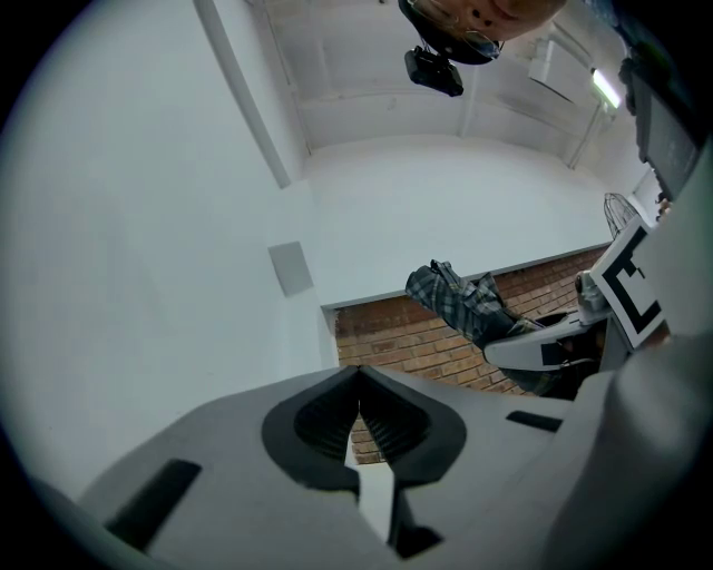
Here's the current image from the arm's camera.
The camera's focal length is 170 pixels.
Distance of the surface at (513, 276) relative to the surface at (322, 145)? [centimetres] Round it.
About 208 centimeters.

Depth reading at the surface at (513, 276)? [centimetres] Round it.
84 centimeters or so.

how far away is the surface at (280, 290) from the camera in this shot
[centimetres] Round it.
About 72 centimeters.

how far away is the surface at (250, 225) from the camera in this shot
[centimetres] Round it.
Close to 57 centimeters.

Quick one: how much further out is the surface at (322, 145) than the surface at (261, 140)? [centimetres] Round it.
Approximately 85 centimeters.

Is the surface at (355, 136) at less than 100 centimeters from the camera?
No.

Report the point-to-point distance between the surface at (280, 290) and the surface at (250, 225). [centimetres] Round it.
About 30 centimeters apart.

